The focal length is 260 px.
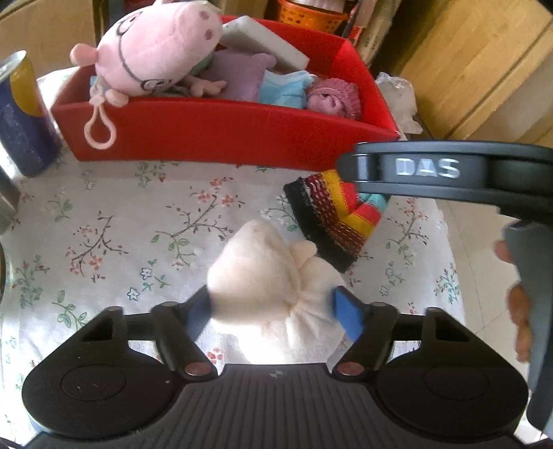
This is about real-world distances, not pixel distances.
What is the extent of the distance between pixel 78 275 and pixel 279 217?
6.64 inches

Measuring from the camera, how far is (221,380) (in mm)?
56

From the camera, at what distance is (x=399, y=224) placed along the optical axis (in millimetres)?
241

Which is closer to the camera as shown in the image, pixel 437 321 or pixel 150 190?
pixel 437 321

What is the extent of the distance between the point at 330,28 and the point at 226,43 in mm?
555

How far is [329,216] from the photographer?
19.9 centimetres

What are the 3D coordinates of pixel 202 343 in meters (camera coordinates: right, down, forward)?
(-0.050, 0.075, 0.159)

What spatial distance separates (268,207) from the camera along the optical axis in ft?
0.69

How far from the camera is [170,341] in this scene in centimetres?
7.1

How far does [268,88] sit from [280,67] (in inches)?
2.71

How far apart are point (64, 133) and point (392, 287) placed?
1.024ft

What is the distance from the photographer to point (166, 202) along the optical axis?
0.626 feet

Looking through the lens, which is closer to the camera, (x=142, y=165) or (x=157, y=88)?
(x=157, y=88)

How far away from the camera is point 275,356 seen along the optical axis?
0.424ft

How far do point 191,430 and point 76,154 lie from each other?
9.22 inches

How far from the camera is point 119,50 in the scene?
0.10 m

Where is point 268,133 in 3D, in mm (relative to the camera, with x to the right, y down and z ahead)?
(-5, -75, 184)

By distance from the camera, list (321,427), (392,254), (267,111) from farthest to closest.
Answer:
(392,254) → (267,111) → (321,427)

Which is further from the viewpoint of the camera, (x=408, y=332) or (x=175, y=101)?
(x=175, y=101)

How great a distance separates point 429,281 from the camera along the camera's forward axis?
0.23 meters

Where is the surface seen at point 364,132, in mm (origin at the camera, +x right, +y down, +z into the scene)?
(69, -79, 183)

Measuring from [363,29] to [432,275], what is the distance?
631mm

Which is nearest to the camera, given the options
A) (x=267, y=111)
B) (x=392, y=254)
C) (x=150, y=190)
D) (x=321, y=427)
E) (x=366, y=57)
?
(x=321, y=427)
